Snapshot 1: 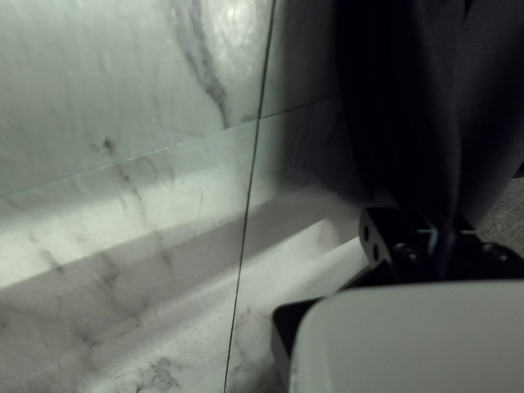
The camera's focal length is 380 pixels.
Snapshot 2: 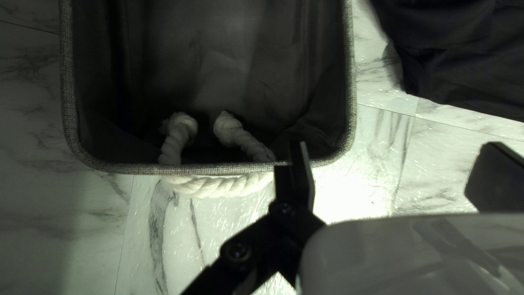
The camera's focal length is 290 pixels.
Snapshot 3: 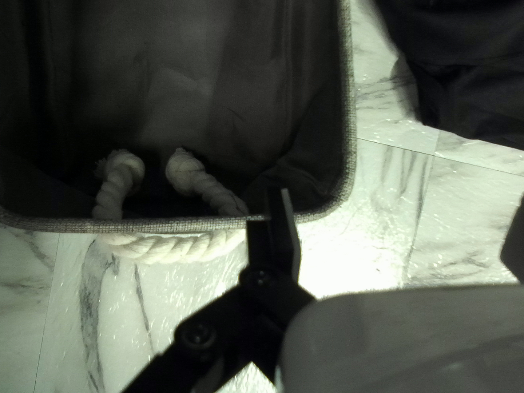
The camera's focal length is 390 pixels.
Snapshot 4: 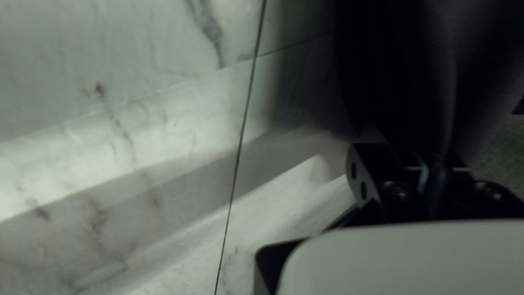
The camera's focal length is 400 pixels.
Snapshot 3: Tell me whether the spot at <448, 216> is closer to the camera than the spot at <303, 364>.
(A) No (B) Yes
A

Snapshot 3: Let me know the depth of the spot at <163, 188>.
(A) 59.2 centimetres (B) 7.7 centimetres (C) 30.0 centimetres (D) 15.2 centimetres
C

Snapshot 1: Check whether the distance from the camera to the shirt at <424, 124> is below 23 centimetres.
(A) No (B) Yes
B

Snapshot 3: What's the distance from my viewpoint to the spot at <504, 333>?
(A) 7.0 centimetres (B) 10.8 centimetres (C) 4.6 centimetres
A

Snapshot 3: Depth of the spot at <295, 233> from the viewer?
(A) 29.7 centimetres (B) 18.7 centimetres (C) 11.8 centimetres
C

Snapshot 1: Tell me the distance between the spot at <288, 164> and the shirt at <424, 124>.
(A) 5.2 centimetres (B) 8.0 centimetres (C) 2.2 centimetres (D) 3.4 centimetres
A

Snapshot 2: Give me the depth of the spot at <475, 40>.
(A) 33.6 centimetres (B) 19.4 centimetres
A

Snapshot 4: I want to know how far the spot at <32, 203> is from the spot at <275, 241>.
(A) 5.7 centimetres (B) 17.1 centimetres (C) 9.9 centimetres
B

